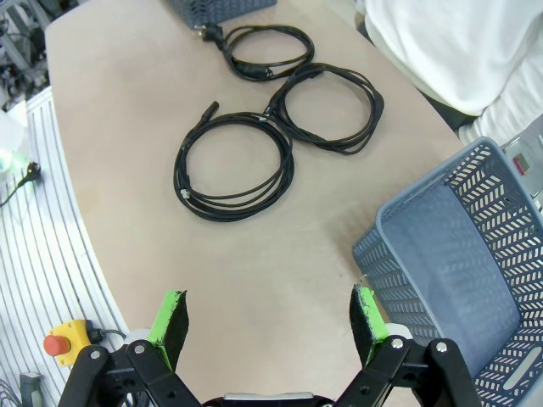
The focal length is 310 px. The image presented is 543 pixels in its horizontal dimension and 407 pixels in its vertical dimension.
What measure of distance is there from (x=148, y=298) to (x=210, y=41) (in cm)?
45.8

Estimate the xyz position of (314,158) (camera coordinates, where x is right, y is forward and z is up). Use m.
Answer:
(0.062, 0.436, 0.075)

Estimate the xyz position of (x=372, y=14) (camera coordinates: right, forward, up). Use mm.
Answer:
(192, 481, 374)

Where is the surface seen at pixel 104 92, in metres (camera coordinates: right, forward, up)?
(-0.302, 0.470, 0.213)

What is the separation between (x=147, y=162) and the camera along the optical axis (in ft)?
1.404

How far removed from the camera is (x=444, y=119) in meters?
0.498

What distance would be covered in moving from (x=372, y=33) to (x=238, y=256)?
486 mm

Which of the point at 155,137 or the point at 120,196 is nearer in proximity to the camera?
the point at 120,196

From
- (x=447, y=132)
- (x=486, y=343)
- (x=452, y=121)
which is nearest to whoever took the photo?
(x=486, y=343)

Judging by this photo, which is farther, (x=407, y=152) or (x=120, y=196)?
(x=407, y=152)

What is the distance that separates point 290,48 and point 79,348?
2.140ft

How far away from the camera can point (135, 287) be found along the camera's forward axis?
14.64 inches

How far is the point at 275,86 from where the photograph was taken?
0.476 m

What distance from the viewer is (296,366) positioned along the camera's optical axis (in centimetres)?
34.8

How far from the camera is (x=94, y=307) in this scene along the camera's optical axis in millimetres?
492

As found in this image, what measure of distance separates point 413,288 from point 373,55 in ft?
1.474

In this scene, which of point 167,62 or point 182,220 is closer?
point 182,220

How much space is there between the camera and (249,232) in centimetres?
40.0

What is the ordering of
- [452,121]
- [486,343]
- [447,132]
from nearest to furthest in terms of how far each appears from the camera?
1. [486,343]
2. [447,132]
3. [452,121]

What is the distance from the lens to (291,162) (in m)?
0.423

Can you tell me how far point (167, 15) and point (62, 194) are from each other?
44.9 cm

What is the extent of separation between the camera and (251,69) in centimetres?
45.2

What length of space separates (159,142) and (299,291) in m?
0.298
